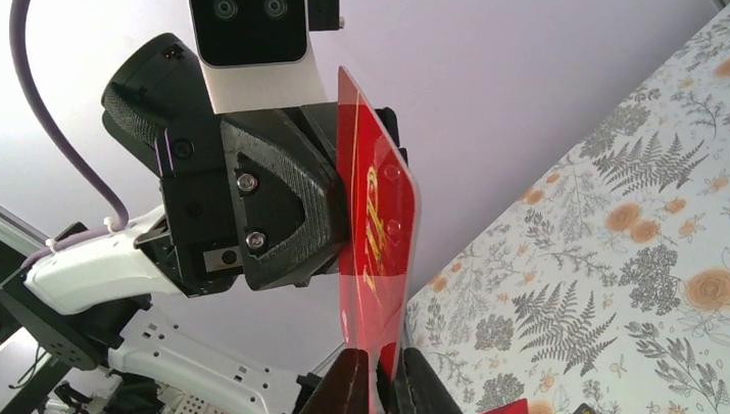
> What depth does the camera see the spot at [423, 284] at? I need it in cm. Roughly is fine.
79
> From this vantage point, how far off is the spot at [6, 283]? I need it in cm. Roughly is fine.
40
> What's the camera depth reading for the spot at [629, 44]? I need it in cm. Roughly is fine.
66
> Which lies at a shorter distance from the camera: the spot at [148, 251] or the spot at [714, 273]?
spot at [148, 251]
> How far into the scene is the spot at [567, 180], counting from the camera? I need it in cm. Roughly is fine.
63
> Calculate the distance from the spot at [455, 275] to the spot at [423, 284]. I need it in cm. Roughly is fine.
11
